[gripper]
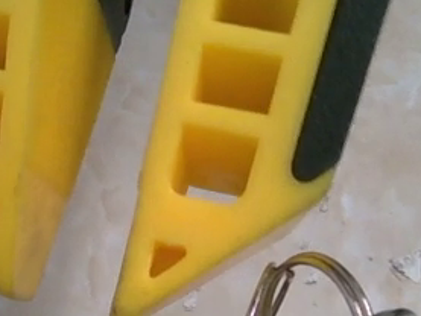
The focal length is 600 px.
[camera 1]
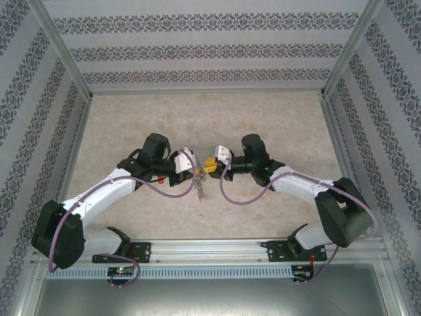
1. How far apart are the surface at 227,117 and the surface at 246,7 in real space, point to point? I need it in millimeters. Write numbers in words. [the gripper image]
Eighteen millimetres
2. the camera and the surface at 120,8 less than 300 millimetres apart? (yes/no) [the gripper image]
Yes
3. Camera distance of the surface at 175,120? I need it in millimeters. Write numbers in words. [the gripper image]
Eighty-two millimetres
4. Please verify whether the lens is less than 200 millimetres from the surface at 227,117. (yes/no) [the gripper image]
Yes
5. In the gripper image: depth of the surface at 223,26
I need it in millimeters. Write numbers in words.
Eighty-one millimetres
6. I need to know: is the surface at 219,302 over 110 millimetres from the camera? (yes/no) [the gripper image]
Yes
